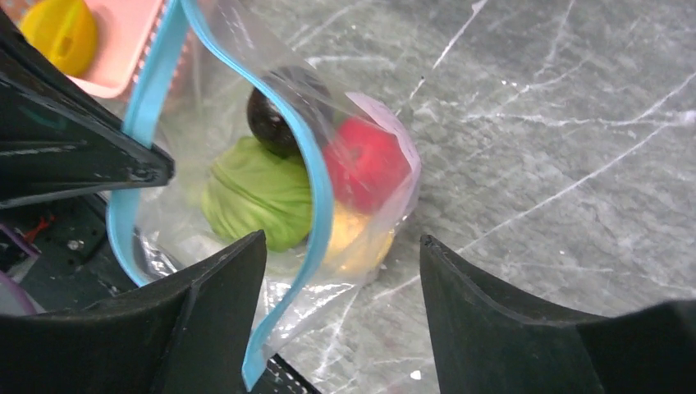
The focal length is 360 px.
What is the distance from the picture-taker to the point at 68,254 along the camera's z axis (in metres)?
0.39

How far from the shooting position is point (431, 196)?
359 millimetres

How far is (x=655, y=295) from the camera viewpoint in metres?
0.32

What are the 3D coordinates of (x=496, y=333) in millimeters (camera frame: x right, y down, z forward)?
(27, 26, 66)

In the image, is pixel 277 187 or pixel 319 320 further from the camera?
pixel 319 320

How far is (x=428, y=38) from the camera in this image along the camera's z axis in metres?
0.38

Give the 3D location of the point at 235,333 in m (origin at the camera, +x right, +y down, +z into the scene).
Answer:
(-0.037, 0.043, 0.111)

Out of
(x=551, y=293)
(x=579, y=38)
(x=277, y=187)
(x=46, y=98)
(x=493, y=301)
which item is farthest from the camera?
(x=579, y=38)

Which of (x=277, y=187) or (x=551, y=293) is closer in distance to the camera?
(x=277, y=187)

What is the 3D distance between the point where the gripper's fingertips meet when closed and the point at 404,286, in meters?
0.22

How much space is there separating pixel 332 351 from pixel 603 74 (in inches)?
15.31

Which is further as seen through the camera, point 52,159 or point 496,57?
point 496,57

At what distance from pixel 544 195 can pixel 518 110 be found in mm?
90

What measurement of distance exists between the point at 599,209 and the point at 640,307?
95mm

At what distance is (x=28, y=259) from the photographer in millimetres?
395

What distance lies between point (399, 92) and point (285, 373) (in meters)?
0.31

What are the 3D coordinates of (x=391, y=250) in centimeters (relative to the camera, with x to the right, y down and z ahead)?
(3.7, 5.5, 35.6)

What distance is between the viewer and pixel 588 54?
362 millimetres

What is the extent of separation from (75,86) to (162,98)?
0.124ft

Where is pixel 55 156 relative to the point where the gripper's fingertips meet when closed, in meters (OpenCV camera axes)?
(-0.132, -0.037, 0.013)

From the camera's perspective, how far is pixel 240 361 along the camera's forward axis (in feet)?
0.38

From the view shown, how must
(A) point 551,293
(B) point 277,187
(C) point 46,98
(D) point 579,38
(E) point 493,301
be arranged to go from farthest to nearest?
(D) point 579,38, (A) point 551,293, (B) point 277,187, (C) point 46,98, (E) point 493,301

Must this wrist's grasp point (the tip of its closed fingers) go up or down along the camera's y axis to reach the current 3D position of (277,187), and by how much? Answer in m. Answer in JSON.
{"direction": "up", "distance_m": 0.025}

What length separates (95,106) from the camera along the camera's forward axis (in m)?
0.17

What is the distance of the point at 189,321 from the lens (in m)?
0.08

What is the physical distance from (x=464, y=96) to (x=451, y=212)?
0.12 meters

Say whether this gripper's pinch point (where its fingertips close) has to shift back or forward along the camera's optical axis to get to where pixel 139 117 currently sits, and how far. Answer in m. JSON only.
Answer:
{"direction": "forward", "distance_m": 0.024}
